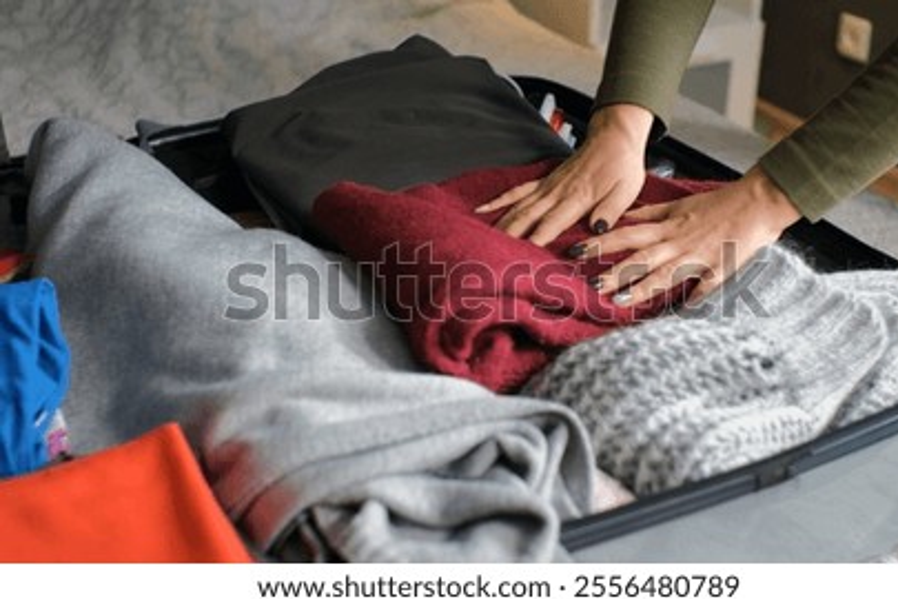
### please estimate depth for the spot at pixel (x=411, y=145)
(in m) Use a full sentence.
The spot at pixel (x=411, y=145) sits 1.87 m from the camera.

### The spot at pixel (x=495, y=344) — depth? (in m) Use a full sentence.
Measured from the camera, the spot at pixel (x=495, y=344) is 1.55 m away.

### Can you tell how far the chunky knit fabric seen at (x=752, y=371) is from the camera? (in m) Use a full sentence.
As far as I can tell, the chunky knit fabric seen at (x=752, y=371) is 1.52 m from the camera.

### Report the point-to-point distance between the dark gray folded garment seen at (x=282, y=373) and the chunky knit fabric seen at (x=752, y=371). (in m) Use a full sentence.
The dark gray folded garment seen at (x=282, y=373) and the chunky knit fabric seen at (x=752, y=371) sit about 0.38 m from each other.

